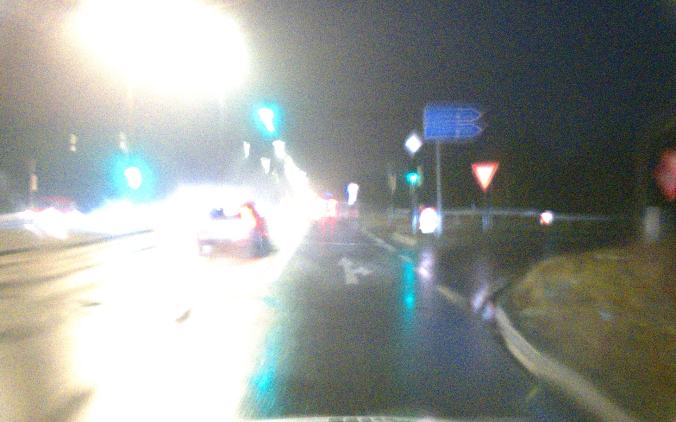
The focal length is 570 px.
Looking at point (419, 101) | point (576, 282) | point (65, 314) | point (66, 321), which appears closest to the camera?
point (66, 321)

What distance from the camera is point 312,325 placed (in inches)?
270

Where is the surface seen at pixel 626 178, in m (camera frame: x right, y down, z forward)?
(9.86, -0.98, 19.84)

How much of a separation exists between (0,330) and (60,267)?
5.93 meters

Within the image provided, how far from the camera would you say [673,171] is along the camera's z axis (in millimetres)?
19282

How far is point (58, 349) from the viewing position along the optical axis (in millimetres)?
5706

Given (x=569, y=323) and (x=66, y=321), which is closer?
(x=569, y=323)

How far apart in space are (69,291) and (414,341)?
5995 mm

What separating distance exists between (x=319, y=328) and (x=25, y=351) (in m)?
3.12

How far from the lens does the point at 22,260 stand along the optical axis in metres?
13.4

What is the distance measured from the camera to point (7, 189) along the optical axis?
50563 mm

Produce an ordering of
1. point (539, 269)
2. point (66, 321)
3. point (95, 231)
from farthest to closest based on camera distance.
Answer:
1. point (95, 231)
2. point (539, 269)
3. point (66, 321)

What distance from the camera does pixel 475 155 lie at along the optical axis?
25.6 meters

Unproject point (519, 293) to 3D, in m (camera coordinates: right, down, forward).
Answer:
(2.75, 1.28, 8.87)

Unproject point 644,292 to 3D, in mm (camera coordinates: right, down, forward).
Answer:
(4632, 1247, 8760)

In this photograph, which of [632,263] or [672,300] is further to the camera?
[632,263]

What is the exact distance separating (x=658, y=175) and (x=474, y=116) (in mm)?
7945

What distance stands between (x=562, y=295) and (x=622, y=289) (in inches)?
44.1

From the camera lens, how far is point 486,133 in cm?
2500

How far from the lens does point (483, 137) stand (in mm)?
25124

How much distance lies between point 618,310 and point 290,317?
4.19 m

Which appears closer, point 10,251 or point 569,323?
point 569,323

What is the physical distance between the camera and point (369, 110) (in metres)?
26.6
